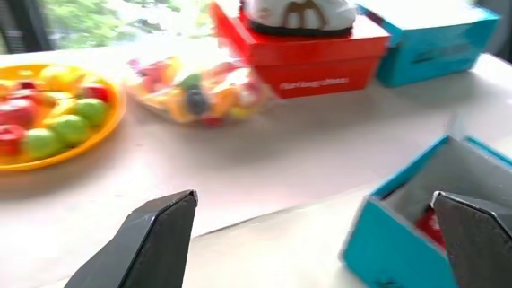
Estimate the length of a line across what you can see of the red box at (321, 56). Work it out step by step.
Real size ≈ 19.6 cm
Edge pixels: (230, 45), (378, 63)
Size in pixels = √((378 - 230)² + (63 - 45)²) = 149 px
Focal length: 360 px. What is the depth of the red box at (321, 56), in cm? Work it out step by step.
Distance from the camera = focal length · real size / size in pixels = 360 · 19.6 / 149 = 47.4 cm
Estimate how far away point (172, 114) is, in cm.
37.7
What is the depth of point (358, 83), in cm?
48.4
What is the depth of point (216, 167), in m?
0.343
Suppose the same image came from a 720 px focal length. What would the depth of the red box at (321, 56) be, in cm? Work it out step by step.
Distance from the camera = focal length · real size / size in pixels = 720 · 19.6 / 149 = 94.7 cm
